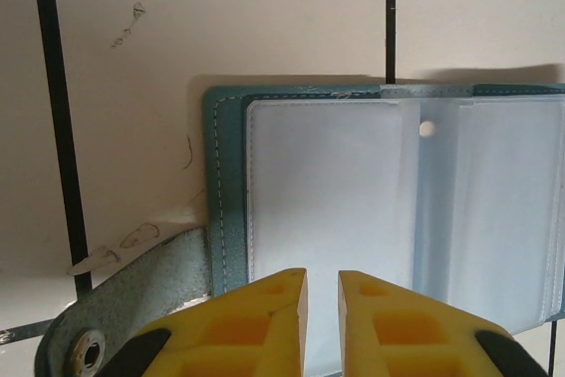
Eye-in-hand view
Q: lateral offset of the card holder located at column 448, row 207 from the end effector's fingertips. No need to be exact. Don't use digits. Five centimetres right.
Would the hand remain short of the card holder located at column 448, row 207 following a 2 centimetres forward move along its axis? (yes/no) Yes.
